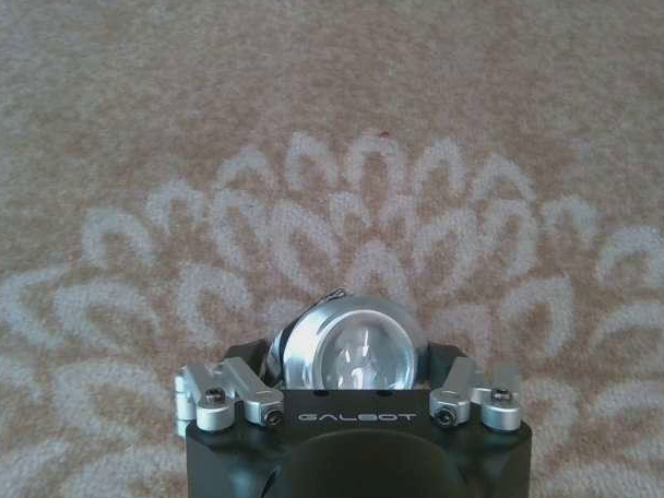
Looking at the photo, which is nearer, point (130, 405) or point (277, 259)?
point (130, 405)

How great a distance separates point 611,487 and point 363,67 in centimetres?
30.7

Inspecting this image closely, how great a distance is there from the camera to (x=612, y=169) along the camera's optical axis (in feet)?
0.968

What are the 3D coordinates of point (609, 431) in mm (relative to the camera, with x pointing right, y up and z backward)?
(140, -92, -215)

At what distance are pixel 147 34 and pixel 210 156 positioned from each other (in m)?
0.144

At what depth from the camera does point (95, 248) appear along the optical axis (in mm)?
251

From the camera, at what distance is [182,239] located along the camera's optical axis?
0.257 metres

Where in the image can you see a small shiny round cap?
(352, 355)

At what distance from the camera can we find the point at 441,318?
0.798 ft

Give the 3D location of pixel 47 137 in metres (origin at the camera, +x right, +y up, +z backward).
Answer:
(-0.200, 0.079, -0.294)

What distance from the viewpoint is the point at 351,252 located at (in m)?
0.261

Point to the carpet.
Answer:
(305, 97)

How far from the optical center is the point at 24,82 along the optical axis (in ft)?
1.043

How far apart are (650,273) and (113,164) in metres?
0.347

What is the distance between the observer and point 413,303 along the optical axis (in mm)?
247

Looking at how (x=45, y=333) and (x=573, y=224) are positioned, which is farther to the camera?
(x=573, y=224)

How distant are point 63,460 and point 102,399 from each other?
0.100 feet

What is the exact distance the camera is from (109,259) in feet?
0.815

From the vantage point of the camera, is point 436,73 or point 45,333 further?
point 436,73
